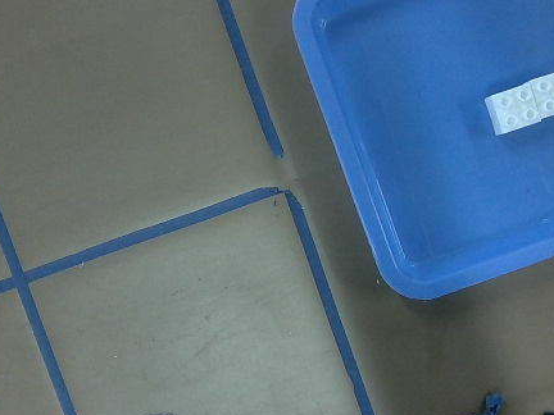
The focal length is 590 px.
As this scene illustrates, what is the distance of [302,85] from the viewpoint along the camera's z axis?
492 millimetres

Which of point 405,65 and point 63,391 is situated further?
point 63,391

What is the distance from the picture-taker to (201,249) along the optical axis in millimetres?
505

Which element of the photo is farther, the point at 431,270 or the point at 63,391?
the point at 63,391

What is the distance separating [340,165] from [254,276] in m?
0.117

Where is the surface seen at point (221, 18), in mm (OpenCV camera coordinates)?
(-46, -156, 495)

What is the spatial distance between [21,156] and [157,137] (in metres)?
0.116

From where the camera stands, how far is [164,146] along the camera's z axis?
50.4cm

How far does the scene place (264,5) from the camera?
49.2cm

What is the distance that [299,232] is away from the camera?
0.499 metres

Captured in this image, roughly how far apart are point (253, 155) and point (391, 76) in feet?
0.433

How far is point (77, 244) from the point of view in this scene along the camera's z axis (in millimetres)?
513

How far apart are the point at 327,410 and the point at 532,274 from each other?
207 mm

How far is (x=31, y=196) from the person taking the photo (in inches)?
20.25

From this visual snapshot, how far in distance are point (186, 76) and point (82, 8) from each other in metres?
0.102

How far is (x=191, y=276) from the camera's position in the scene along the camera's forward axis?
507 millimetres

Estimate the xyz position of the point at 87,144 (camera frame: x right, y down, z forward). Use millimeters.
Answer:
(-158, -53, 509)

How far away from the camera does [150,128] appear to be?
1.653 ft

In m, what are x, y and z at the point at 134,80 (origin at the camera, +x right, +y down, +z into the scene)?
(-0.118, -0.106, 0.503)

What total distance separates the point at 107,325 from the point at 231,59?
248 millimetres
